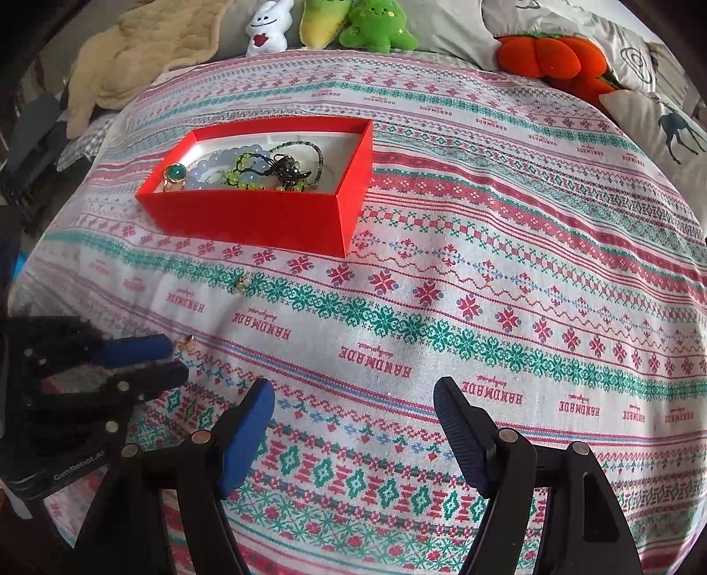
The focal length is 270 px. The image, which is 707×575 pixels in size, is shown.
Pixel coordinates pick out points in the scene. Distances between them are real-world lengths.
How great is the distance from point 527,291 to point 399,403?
0.116 metres

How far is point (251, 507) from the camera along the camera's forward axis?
0.345ft

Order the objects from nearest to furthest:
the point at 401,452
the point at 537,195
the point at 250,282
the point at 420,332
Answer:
the point at 401,452
the point at 420,332
the point at 250,282
the point at 537,195

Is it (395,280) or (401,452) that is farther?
(395,280)

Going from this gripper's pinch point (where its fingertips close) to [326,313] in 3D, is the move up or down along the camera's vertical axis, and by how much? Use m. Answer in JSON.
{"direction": "up", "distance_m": 0.035}

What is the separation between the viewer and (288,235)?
0.557 feet

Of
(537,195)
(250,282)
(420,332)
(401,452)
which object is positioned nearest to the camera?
(401,452)

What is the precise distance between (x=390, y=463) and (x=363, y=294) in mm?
98

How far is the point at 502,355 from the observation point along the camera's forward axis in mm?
146

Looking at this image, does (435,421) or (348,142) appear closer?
(435,421)

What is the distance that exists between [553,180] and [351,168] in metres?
0.240

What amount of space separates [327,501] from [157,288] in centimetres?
19.3

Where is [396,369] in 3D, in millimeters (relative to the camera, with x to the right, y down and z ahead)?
(23, 32, 146)

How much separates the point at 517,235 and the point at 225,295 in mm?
221

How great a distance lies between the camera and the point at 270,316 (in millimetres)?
161

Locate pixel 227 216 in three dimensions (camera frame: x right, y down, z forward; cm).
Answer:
(-8.5, -6.4, 16.1)

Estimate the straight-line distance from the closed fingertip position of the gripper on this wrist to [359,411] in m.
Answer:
0.019

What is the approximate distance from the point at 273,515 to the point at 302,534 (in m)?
0.018

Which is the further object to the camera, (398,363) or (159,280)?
(159,280)

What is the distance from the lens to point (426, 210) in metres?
0.190

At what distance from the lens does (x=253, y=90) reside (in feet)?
0.979

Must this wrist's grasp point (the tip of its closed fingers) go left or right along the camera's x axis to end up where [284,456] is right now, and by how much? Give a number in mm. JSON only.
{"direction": "left", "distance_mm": 37}

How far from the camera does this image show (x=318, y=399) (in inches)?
5.55

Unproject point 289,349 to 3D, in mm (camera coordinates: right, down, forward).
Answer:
(-37, 22, 152)

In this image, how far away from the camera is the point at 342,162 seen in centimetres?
16.5

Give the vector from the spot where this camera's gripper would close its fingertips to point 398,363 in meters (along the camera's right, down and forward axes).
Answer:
(0.023, -0.008, 0.018)

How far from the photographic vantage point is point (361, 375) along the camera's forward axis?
14.6 centimetres
